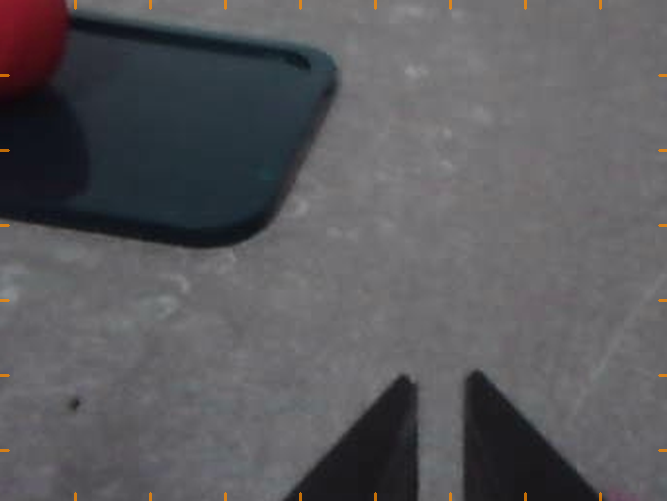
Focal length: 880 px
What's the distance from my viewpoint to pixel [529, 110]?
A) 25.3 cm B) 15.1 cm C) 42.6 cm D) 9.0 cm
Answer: C)
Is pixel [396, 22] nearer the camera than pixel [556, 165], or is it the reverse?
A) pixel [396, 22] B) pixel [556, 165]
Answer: B)
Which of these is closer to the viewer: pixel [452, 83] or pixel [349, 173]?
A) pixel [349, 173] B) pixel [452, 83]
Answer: A)
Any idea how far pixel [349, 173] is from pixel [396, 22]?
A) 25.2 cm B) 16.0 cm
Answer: B)
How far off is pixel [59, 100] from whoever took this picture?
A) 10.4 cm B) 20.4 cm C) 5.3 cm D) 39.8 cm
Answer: D)
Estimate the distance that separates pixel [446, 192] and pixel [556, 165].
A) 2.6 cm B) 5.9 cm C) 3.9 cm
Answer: B)
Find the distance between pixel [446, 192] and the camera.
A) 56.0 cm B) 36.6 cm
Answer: B)
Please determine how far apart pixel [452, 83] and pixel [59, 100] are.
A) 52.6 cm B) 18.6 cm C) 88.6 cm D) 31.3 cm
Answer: B)
